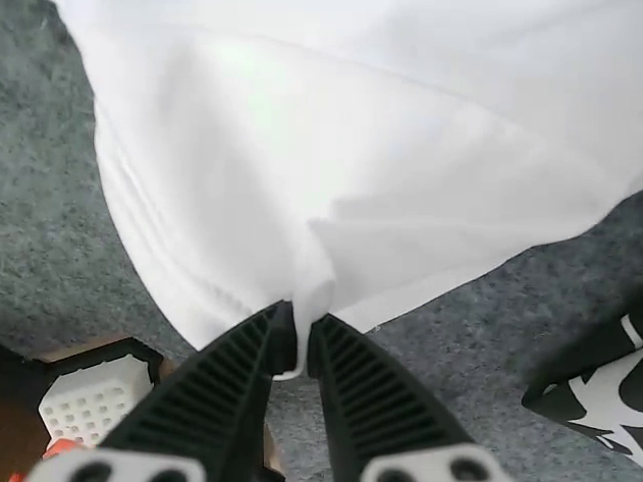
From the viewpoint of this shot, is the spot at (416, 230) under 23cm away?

yes

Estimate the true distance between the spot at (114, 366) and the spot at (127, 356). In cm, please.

Roughly 0.7cm.

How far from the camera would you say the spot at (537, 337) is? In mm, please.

The depth is 179mm.

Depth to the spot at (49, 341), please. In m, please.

I'd say 0.211m.

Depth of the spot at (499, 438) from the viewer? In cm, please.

21.4cm or so.

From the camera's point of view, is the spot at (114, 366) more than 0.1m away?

yes

